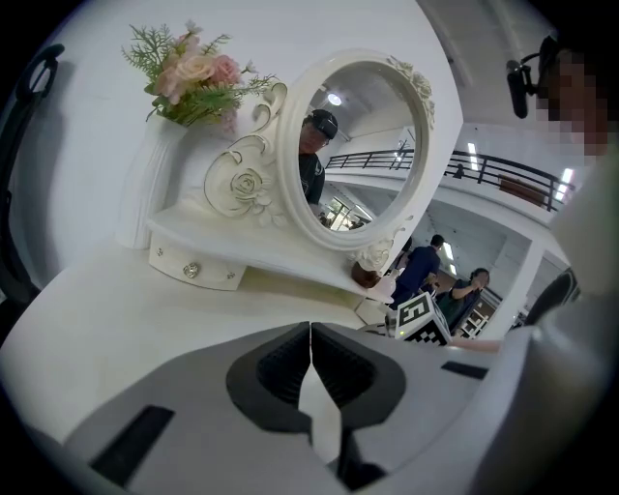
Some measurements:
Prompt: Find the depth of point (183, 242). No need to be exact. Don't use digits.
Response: One hundred seventy-two millimetres

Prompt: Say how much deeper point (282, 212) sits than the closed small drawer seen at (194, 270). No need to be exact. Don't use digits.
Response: One hundred forty-eight millimetres

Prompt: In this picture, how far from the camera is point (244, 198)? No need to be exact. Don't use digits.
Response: Two hundred eighty-four millimetres

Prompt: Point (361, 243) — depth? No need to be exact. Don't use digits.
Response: Four hundred sixty-five millimetres

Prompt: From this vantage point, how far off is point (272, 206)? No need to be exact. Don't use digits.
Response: Three hundred thirty millimetres

